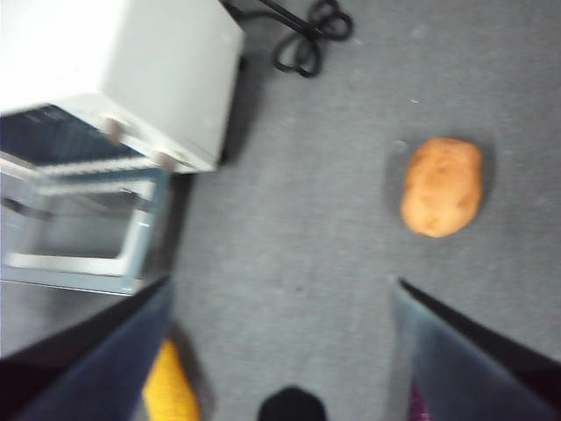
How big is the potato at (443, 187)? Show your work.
Real span ≈ 8.9 cm
Opposite edges: (436, 237), (450, 138)
Apparent span = √((450 - 436)² + (237 - 138)²) = 100 px
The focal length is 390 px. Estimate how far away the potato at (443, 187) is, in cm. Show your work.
Distance = focal length × real span / apparent span = 390 × 8.9 / 100 = 34.7 cm
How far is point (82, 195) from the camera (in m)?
0.631
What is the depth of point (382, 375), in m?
0.361
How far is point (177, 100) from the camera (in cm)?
42.1
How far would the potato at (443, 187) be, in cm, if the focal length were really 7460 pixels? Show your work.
Distance = focal length × real span / apparent span = 7460 × 8.9 / 100 = 663.9 cm
